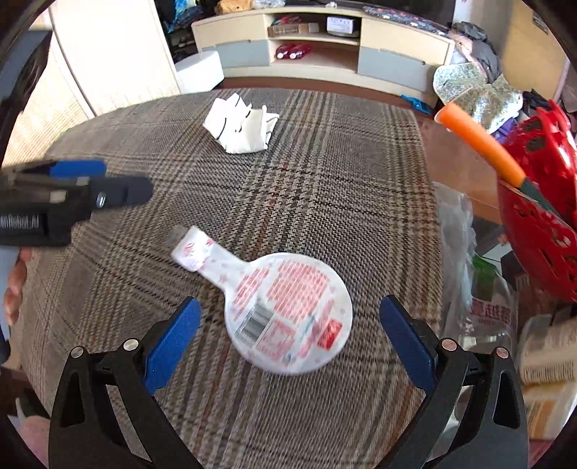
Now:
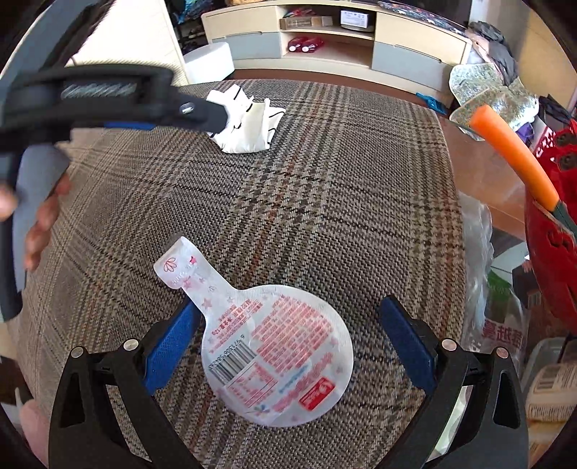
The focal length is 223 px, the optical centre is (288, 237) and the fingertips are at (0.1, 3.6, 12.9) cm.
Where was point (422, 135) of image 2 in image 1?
[399, 132]
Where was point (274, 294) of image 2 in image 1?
[277, 260]
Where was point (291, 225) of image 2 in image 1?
[289, 209]
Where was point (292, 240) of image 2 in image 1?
[290, 221]
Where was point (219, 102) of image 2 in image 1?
[221, 109]
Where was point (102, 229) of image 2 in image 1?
[115, 224]
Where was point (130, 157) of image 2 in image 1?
[138, 160]
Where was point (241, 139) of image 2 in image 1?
[243, 141]
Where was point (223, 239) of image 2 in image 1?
[231, 223]
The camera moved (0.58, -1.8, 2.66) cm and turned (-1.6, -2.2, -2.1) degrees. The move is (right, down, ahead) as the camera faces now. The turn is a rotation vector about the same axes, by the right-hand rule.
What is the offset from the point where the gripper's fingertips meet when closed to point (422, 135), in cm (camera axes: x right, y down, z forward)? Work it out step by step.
Same point in image 1: (399, 132)
Lens distortion: too large to triangulate
Estimated depth ≈ 17.0 cm
Right of the camera ≈ 13.0 cm
Down from the camera ≈ -9.9 cm
From the fingertips = (right, down, depth) - fingertips = (13.0, -9.9, 17.0) - (0.1, 3.6, 12.9) = (12.9, -13.5, 4.1) cm
Would closing now pinch that exact spot? no
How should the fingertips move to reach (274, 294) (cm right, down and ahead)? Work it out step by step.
Same point in image 1: (277, 260)
Lens distortion: small
Corrected for the turn = (277, 260) rotated by (1.6, 2.2, 2.1) degrees = (285, 253)
Parallax in y = 253 - 294 = -41 px
Pixels from centre = 253 - 237 = 16 px
Depth = (focal length · move down - pixels from centre · move ahead) / parallax = (223 · (-1.8) - 16 · 2.66) / (-41) = (-401.4 - 42.56) / (-41) = -443.96 / (-41) = 10.8 cm
Right of the camera = (x - centre x) · depth / focal length = (274 - 288) · 10.8 / 223 = -0.7 cm
Down from the camera = (y - centre y) · depth / focal length = (294 - 237) · 10.8 / 223 = 2.8 cm
From the fingertips = (right, down, depth) - fingertips = (-0.7, 2.8, 10.8) - (0.1, 3.6, 12.9) = (-0.8, -0.8, -2.1) cm
Would closing now pinch that exact spot? maybe
